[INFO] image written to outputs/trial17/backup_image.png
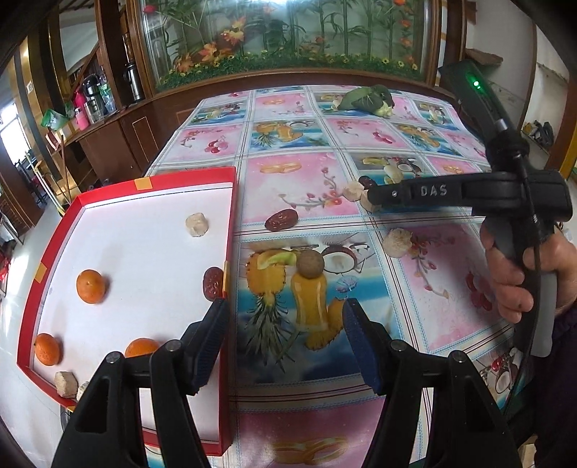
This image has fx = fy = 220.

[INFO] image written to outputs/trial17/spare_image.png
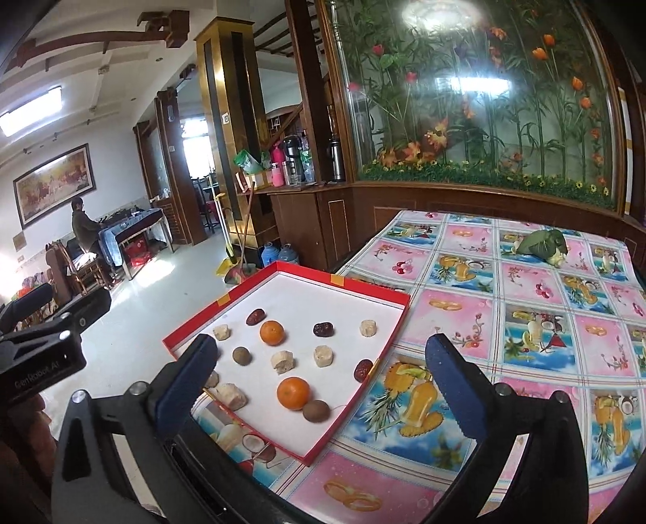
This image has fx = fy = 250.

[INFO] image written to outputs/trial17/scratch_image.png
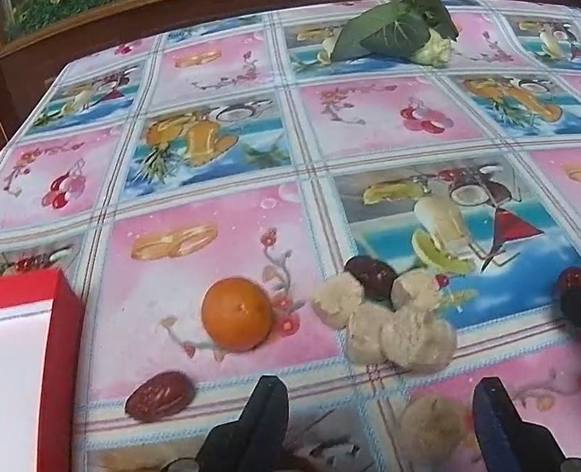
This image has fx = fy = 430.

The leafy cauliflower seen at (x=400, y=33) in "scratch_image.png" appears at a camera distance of 398mm.
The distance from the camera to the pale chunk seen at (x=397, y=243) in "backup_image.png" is 181mm.
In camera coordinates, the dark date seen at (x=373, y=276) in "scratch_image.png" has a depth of 195mm.
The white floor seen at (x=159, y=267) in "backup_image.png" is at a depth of 182mm.
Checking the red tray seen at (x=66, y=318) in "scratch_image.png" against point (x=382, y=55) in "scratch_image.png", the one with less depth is the red tray seen at (x=66, y=318) in "scratch_image.png".
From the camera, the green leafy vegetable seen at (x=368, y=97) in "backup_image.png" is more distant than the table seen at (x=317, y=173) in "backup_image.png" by 121mm.
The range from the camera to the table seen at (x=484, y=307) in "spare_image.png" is 322mm.
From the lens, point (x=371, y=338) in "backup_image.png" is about 79mm away.
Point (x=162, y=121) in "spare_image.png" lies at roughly 2603mm from the camera.
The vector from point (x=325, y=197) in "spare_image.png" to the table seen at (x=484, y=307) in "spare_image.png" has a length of 1359mm.
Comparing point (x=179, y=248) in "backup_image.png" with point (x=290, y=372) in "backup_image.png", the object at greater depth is point (x=179, y=248) in "backup_image.png".
